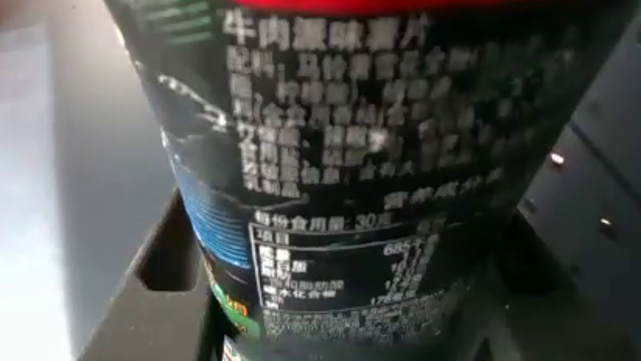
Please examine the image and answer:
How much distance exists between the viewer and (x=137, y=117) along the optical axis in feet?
0.760

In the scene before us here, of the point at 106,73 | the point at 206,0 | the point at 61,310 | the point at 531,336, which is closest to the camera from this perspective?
the point at 206,0

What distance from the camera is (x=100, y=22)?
0.272 meters

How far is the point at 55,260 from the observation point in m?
0.187

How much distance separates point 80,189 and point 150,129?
0.132ft

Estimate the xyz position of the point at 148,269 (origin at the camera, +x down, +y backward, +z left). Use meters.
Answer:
(0.016, -0.089, 0.030)

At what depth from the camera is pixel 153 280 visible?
89mm

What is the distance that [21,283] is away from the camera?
0.181 metres

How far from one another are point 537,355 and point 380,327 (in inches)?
0.90

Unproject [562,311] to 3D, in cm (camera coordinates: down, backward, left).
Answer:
(2.0, -8.2, -3.7)

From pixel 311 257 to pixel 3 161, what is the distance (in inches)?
7.80

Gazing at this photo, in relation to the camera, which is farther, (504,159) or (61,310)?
(61,310)

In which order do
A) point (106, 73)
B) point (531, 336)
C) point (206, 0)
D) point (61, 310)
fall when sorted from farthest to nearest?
point (106, 73) → point (61, 310) → point (531, 336) → point (206, 0)

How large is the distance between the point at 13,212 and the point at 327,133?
0.191m

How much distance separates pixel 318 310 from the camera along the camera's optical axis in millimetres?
78

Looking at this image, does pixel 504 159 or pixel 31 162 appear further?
pixel 31 162

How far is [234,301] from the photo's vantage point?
81 millimetres

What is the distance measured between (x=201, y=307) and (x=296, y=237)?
2.8cm

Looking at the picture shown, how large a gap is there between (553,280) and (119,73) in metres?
0.224

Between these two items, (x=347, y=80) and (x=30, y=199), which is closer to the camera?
(x=347, y=80)

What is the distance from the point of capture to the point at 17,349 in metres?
0.168

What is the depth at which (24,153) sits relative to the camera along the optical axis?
0.707ft

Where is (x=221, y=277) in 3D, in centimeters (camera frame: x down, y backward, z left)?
(1.5, -7.8, 1.5)
